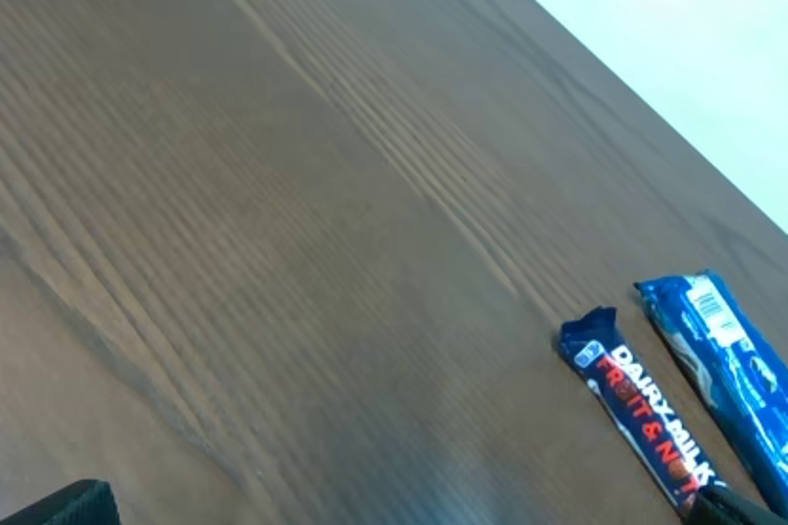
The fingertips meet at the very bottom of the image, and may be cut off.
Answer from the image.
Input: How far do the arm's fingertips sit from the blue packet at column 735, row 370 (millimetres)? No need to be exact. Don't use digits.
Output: three hundred millimetres
